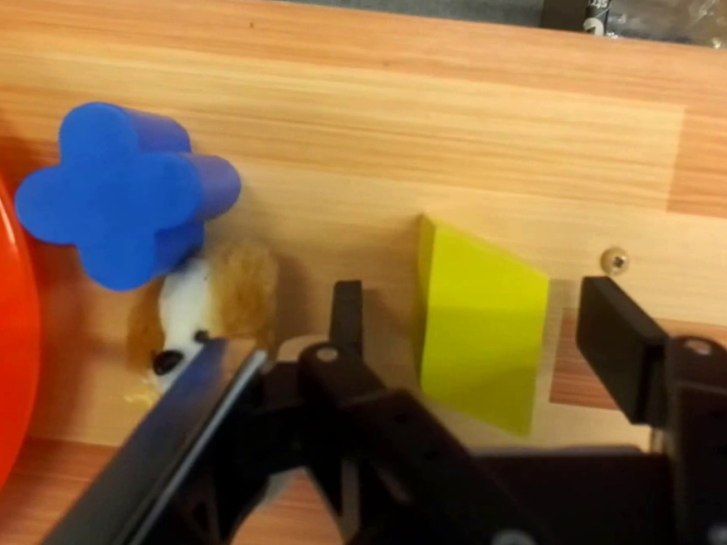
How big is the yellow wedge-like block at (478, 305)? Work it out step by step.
True size ≈ 4.1 cm
Endpoints: (465, 412), (486, 242)
Apparent size = √((486 - 465)² + (412 - 242)²) = 171 px
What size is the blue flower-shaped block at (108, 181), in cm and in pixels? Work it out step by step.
True size ≈ 4.2 cm
Endpoints: (59, 146), (198, 246)
Apparent size = √((198 - 59)² + (246 - 146)²) = 171 px
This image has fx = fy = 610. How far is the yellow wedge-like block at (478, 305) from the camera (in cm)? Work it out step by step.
Distance from the camera = focal length · true size / apparent size = 610 · 4.1 / 171 = 14.6 cm
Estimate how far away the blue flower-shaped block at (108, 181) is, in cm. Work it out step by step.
Distance from the camera = focal length · true size / apparent size = 610 · 4.2 / 171 = 15.0 cm
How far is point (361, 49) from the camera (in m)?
0.178
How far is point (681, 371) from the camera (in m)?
0.117
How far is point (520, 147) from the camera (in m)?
0.181
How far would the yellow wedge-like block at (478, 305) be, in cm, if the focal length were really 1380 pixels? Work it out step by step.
Distance from the camera = focal length · true size / apparent size = 1380 · 4.1 / 171 = 33.1 cm
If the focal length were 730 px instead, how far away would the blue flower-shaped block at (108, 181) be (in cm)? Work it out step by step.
Distance from the camera = focal length · true size / apparent size = 730 · 4.2 / 171 = 17.9 cm
